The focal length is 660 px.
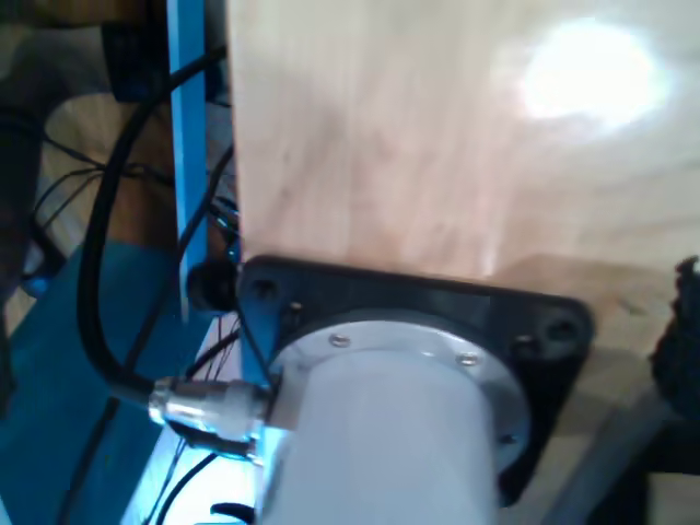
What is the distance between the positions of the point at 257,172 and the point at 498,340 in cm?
11.9

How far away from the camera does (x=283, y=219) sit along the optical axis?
259 millimetres

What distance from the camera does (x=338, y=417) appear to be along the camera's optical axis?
0.252m

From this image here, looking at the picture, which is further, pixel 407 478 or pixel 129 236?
pixel 129 236

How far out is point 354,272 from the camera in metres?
0.268

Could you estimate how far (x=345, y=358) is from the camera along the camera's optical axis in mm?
275

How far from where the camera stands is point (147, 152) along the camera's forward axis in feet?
4.165

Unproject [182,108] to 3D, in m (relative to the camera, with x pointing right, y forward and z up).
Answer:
(-0.265, 1.072, 0.253)

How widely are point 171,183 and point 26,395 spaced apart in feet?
1.511

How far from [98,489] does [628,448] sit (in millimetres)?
981

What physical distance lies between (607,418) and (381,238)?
13.4 cm

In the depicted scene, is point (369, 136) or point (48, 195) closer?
point (369, 136)

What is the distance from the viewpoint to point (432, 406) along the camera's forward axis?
254 mm

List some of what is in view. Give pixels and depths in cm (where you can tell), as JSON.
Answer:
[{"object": "black mounting plate", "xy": [547, 329], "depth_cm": 26.6}, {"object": "black cord", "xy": [98, 219]}]

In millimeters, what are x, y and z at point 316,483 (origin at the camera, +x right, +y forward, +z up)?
(-11, 233, -75)

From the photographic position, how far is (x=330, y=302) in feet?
0.905

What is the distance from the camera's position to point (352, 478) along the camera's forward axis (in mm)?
228

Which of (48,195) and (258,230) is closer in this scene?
(258,230)
